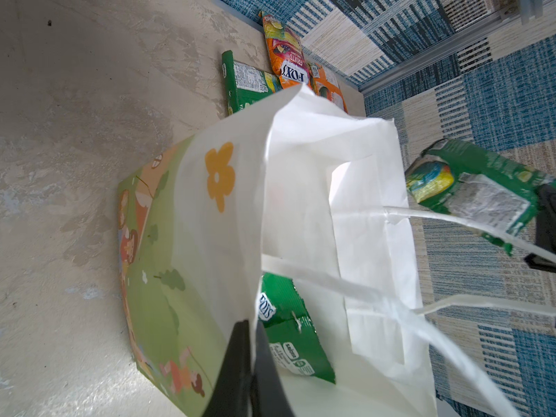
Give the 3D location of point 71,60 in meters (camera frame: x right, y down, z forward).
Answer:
(-0.252, -0.169, 0.248)

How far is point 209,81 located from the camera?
0.39m

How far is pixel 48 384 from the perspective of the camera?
0.686 ft

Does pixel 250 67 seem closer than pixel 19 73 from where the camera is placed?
No

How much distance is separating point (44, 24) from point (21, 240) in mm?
236

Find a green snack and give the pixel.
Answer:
(288, 325)

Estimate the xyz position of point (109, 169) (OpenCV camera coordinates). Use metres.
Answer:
(-0.212, -0.046, 0.266)

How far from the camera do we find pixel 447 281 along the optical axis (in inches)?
28.73

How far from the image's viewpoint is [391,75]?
800 millimetres

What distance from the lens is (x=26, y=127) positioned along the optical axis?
21.4cm

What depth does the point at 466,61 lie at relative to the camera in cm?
69.1

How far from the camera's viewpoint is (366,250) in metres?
0.21

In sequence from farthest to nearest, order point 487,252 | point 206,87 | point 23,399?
point 487,252, point 206,87, point 23,399

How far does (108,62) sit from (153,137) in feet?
0.34

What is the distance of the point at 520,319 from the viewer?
63.8 centimetres

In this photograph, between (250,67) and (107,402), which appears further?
(250,67)

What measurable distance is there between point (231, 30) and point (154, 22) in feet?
0.53

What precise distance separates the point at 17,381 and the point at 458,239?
901mm
